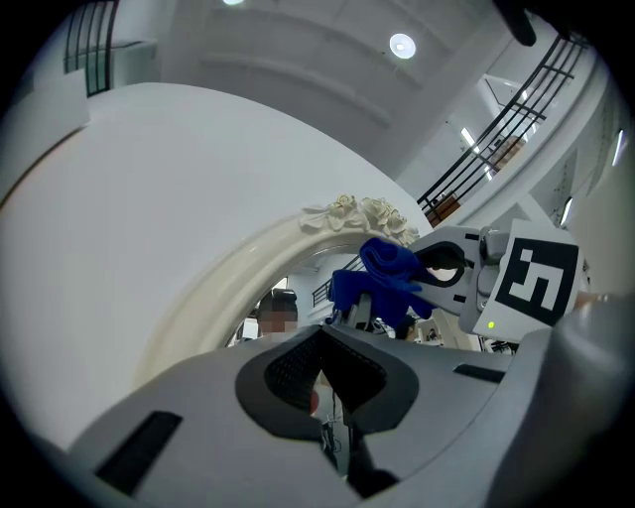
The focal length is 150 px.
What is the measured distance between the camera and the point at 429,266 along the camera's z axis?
0.560ft

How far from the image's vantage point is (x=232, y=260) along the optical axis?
0.116 m

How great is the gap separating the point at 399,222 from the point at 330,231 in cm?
14.4

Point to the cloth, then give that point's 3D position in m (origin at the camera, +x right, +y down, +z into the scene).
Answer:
[382, 274], at (0.071, 0.024, 0.158)

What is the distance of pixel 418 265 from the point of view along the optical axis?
159mm

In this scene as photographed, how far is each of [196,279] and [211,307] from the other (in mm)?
27

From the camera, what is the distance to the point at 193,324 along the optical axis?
3.11 inches

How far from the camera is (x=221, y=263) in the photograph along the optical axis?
111mm

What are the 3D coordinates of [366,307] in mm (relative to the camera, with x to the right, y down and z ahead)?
(63, 72, 185)

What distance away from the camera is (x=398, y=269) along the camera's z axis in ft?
0.502

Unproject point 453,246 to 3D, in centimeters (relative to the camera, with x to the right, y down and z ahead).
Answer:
(14.7, -0.7, 13.1)

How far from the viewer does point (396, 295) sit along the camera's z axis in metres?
0.179

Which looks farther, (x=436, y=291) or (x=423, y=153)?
(x=423, y=153)

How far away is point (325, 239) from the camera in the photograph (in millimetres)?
182

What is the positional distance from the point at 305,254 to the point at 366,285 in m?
0.090

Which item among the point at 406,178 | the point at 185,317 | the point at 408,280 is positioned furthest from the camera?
the point at 406,178

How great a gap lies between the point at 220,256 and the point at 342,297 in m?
0.151
